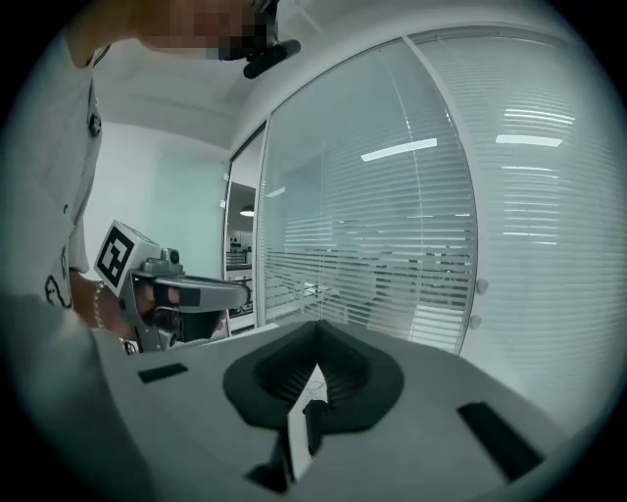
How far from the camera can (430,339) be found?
1.201 feet

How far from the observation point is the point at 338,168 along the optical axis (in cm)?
60.8

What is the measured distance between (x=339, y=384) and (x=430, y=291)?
47.3 cm

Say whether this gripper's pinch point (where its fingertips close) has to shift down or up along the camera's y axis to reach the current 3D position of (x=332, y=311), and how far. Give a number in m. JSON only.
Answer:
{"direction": "down", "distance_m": 0.222}

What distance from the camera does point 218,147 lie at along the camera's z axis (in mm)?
1461

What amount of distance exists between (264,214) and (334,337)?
3.286ft

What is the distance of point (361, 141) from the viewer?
1.759 feet

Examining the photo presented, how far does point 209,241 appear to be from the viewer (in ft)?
4.830

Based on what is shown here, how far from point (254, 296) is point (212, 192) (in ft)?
4.408

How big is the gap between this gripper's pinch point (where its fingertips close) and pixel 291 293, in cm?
72.0

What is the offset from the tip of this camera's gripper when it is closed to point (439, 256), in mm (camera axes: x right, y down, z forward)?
(391, -29, 273)

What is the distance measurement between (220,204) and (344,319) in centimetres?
178.2

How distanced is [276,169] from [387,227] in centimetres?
79.4

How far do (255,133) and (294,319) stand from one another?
170.5 cm

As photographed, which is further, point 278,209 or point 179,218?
point 179,218

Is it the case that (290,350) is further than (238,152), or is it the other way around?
(238,152)

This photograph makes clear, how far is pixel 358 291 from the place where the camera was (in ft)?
1.802

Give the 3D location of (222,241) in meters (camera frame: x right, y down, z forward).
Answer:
(-1.087, -0.082, 1.584)

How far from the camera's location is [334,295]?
2.027 ft

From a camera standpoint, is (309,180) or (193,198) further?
(193,198)

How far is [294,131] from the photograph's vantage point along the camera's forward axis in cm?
79.9

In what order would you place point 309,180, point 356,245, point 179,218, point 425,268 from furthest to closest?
point 179,218, point 309,180, point 356,245, point 425,268

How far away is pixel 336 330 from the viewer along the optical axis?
0.280 feet

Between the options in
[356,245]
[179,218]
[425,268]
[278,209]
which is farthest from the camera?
[179,218]

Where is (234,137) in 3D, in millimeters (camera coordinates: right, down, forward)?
(-1037, -1430, 1509)

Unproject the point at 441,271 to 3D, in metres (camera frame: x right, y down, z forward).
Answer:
(0.390, 0.069, 0.374)

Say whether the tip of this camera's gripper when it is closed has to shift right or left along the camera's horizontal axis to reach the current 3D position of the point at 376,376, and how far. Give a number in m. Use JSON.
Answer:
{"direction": "right", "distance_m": 0.033}
